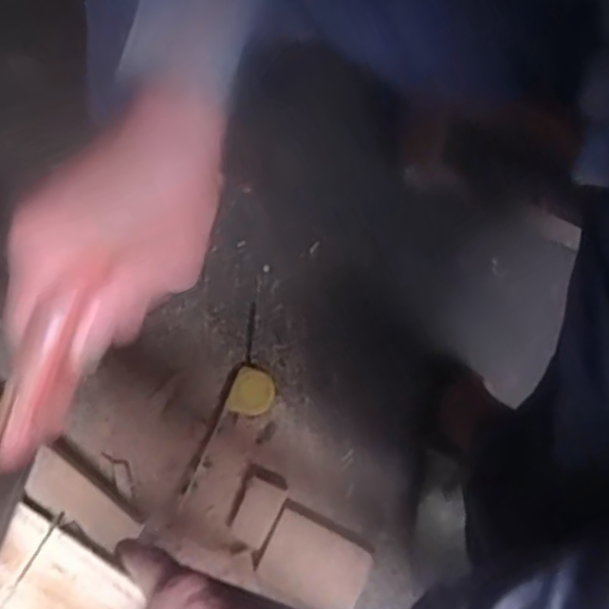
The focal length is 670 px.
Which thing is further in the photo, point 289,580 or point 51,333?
point 289,580

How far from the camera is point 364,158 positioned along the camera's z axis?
0.90 meters

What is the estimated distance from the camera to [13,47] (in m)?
1.15

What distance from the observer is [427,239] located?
902 mm

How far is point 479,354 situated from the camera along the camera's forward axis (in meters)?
0.87

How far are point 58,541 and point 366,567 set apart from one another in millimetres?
493

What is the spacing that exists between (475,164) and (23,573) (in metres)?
0.73

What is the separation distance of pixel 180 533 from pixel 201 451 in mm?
101

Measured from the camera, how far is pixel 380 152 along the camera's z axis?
0.90 m

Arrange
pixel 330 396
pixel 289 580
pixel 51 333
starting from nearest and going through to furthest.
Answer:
pixel 51 333 < pixel 289 580 < pixel 330 396

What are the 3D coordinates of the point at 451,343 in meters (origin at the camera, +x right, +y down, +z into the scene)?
(0.193, 0.052, 0.878)

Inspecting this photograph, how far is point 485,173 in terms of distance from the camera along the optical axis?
89.5 centimetres

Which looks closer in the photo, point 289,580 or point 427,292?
point 289,580

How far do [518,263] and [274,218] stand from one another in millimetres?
330

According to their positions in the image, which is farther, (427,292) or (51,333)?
(427,292)

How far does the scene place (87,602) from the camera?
1.189ft

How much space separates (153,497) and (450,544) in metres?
0.37

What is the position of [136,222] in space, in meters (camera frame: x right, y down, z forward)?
(-0.074, -0.036, 0.296)

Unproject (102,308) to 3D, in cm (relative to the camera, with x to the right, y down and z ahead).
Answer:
(-8.9, 0.2, 29.8)

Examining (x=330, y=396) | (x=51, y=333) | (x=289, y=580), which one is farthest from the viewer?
(x=330, y=396)

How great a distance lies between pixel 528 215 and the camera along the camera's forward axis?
0.88 meters

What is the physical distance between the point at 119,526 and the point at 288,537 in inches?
8.18

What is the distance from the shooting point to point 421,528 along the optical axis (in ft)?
2.54
